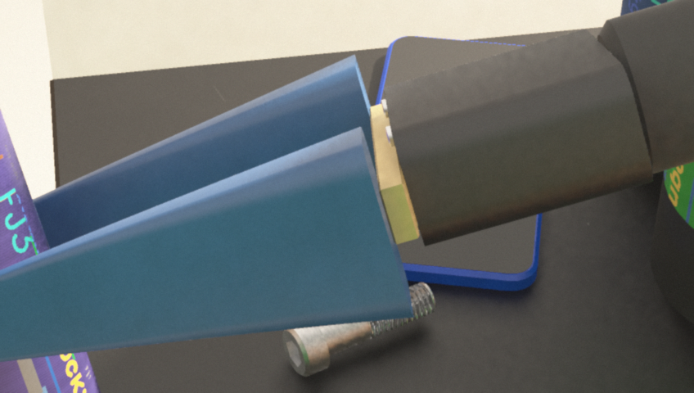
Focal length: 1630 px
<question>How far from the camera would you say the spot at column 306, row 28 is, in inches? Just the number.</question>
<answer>39.9</answer>
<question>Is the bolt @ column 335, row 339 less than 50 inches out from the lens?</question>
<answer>Yes</answer>
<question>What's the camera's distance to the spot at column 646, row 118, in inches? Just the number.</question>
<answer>15.4</answer>
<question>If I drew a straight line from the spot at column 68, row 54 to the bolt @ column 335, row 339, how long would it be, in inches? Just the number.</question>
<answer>19.2</answer>
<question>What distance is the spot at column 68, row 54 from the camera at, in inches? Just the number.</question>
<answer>39.2</answer>
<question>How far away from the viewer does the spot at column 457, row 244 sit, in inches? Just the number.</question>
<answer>23.8</answer>
